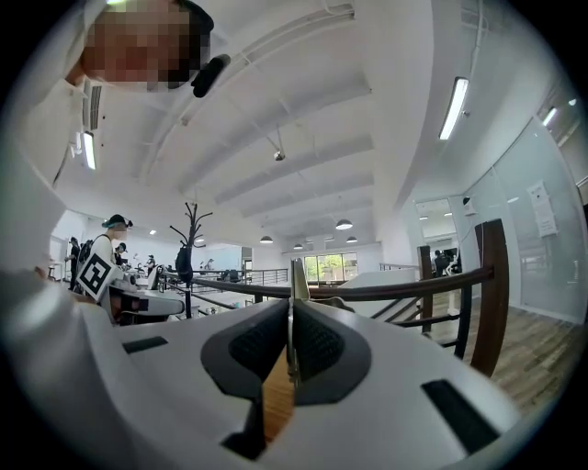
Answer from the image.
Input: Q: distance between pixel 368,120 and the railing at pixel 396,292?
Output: 3.04 m
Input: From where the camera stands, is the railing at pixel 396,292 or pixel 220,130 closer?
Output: the railing at pixel 396,292
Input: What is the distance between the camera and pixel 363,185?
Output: 3.83 m
